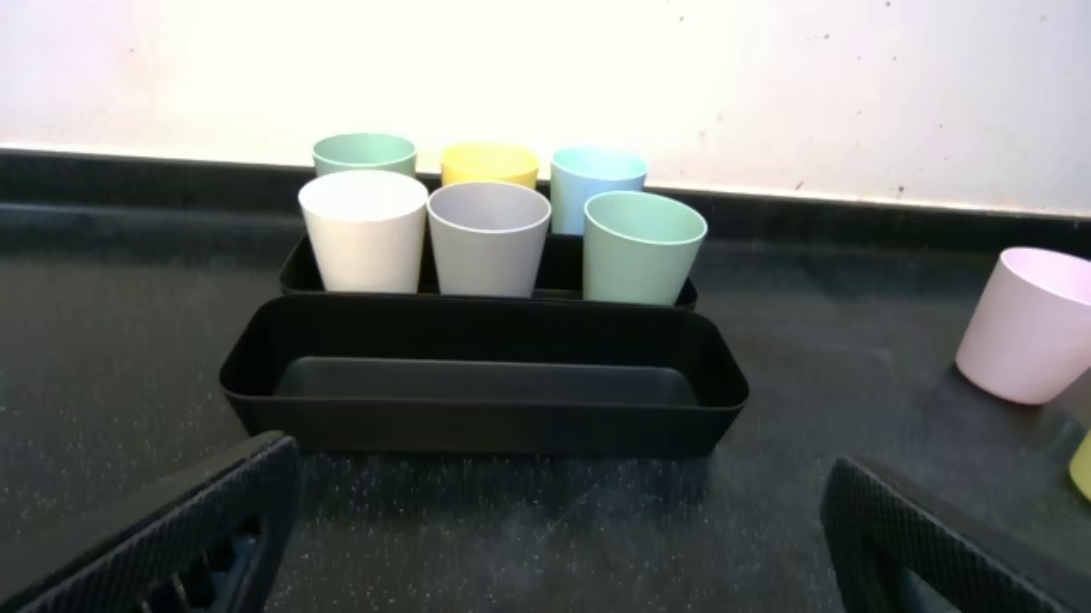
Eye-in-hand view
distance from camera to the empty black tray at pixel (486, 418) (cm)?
Its depth is about 27.3cm.
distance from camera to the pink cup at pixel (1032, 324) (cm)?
Its depth is about 34.7cm.
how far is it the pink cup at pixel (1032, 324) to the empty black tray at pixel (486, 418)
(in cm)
I'd say 35.1cm.
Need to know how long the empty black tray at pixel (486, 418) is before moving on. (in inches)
My estimate is 10.7in.
